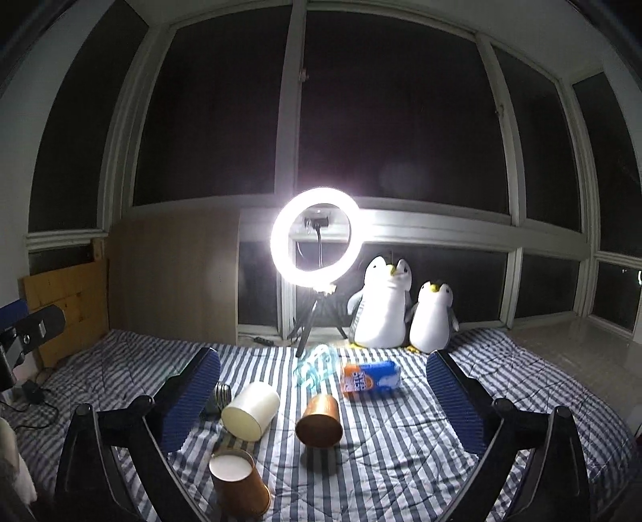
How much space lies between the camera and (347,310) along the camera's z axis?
860 millimetres

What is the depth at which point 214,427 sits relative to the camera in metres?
0.36

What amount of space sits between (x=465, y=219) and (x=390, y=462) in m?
0.80

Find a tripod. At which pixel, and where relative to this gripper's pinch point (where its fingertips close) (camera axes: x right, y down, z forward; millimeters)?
(308,324), offset (-40, 102, 598)

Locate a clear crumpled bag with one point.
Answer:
(314, 367)

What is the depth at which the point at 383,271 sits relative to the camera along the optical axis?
72.6 centimetres

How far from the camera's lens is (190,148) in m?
0.73

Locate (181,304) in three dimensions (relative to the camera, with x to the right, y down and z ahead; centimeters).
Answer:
(-46.1, 9.0, 71.5)

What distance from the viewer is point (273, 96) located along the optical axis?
27.90 inches

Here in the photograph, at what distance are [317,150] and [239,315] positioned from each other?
2.124ft

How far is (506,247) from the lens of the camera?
2.633ft

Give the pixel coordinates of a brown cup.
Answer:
[239,483]

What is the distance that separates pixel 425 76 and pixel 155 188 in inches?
47.14

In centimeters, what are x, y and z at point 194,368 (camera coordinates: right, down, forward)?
(-5.3, 3.7, 8.8)

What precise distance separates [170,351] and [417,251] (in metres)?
0.88

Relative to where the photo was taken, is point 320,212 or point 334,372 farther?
point 320,212

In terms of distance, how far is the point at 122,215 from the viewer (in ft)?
2.45

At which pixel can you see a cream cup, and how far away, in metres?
(250, 411), 0.343 metres

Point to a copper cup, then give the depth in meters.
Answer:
(319, 420), 0.350 meters

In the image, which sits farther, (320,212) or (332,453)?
(320,212)

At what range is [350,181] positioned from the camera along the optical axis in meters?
0.79

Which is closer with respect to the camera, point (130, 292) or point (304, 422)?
point (304, 422)
